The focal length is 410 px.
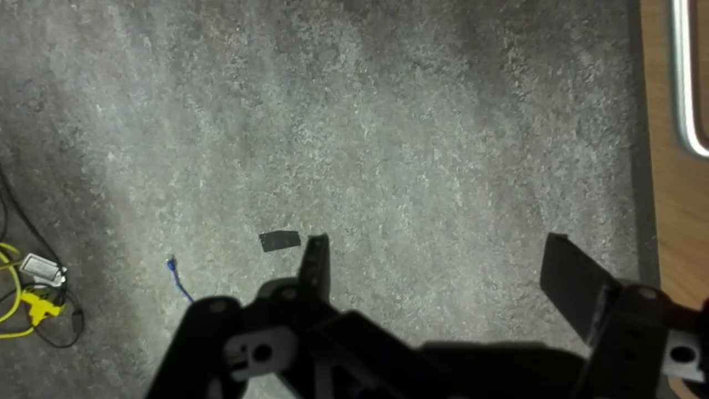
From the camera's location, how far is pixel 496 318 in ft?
3.314

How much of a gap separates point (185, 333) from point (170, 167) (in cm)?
95.1

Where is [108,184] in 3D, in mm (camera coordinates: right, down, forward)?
(-599, -38, 984)

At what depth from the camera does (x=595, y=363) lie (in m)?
0.081

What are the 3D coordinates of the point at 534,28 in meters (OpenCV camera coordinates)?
(0.352, -0.339, 0.802)

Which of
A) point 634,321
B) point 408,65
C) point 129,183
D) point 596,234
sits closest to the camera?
point 634,321

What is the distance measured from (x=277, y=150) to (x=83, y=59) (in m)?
0.463

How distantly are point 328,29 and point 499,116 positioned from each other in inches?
15.81

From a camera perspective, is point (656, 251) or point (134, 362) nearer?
point (656, 251)

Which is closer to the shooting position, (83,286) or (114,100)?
(114,100)

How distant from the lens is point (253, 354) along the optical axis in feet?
0.372

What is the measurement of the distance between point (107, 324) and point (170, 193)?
44.8 cm

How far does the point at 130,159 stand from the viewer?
0.959 meters

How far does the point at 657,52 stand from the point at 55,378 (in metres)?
1.680

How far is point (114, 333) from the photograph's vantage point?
44.10 inches

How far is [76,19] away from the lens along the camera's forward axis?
868 millimetres

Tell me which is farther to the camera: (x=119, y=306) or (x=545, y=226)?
(x=119, y=306)

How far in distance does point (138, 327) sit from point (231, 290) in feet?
0.988

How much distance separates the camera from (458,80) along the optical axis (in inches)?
33.21

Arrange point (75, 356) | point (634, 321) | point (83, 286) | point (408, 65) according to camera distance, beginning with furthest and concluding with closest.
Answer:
point (75, 356) > point (83, 286) > point (408, 65) > point (634, 321)

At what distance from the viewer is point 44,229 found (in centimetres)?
103.5

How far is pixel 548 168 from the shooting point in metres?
0.880

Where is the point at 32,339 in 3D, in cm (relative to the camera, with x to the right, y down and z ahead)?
(-90.9, 39.1, 114.5)
